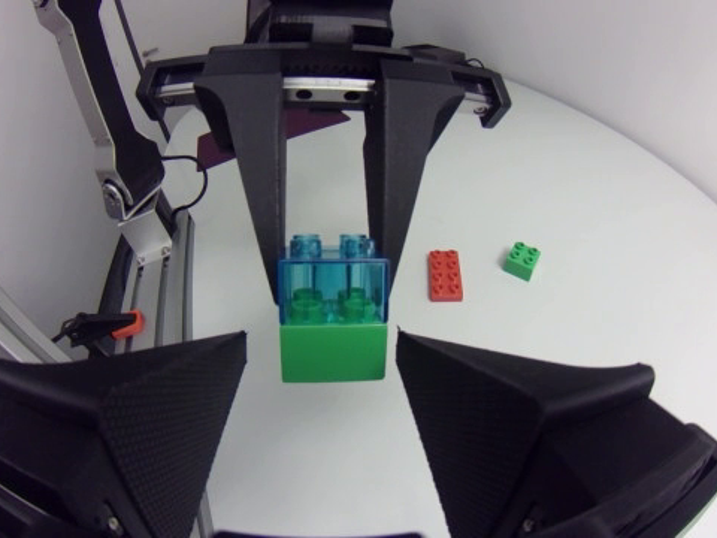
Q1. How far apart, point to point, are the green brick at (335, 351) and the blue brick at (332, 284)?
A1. 20 millimeters

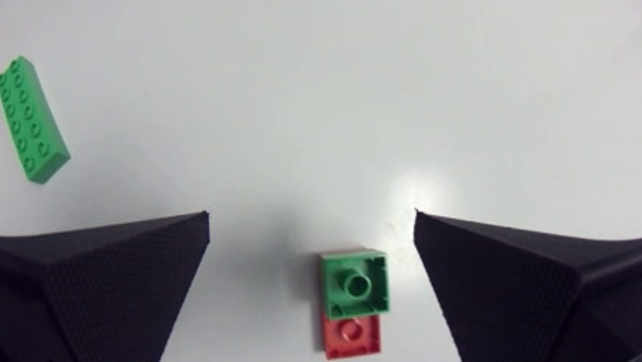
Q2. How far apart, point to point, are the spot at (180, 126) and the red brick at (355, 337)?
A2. 160 millimeters

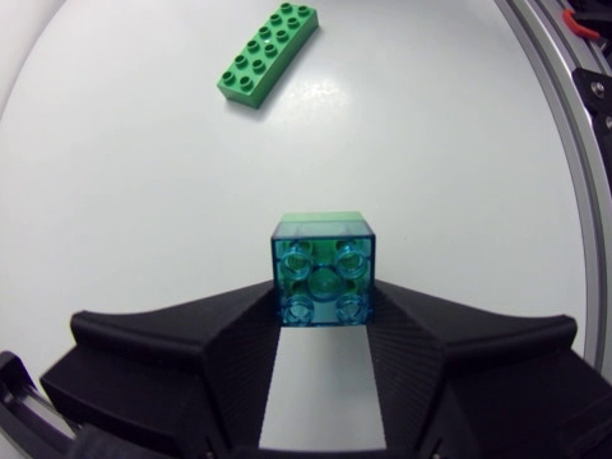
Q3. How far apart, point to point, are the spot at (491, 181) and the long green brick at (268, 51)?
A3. 174 millimeters

